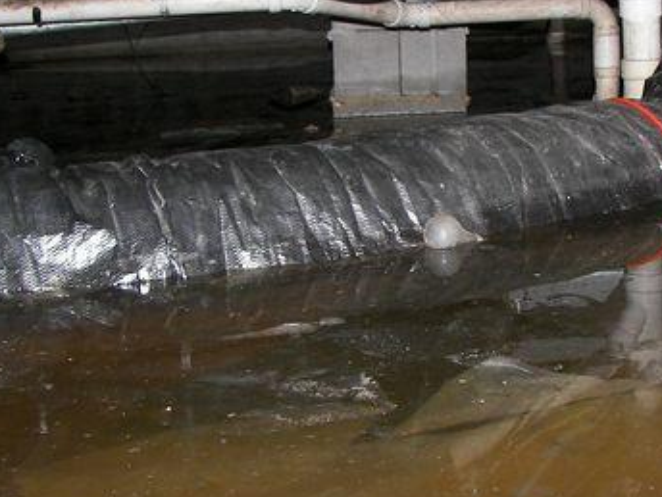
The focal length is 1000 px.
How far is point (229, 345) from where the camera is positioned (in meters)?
2.27

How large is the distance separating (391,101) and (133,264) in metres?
2.79

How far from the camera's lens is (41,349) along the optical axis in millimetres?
2321

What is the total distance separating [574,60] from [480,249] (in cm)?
536

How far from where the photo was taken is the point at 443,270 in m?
2.69

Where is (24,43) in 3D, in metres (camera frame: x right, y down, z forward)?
(-2.62, -1.77, 8.86)

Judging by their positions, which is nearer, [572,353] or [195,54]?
[572,353]

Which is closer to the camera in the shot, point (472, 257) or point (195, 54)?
point (472, 257)

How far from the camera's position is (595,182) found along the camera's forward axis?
306 cm

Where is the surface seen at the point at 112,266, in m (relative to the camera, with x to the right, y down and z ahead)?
(-0.57, 0.05, 2.69)

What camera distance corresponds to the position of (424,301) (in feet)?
8.05

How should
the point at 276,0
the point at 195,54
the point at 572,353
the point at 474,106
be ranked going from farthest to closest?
the point at 195,54
the point at 474,106
the point at 276,0
the point at 572,353

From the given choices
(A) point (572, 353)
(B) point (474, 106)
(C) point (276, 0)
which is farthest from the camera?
(B) point (474, 106)

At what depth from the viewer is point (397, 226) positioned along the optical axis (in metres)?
2.87

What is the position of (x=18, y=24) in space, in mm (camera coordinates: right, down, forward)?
(-1159, -839, 3843)

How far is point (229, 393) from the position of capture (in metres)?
2.00

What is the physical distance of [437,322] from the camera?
2.30 meters

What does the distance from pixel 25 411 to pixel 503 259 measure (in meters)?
1.33

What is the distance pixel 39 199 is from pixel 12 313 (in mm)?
315

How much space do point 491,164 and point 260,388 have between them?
4.17 feet

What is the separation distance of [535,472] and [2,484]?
87cm

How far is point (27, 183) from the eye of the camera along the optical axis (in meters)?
2.73

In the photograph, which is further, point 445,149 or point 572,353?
point 445,149
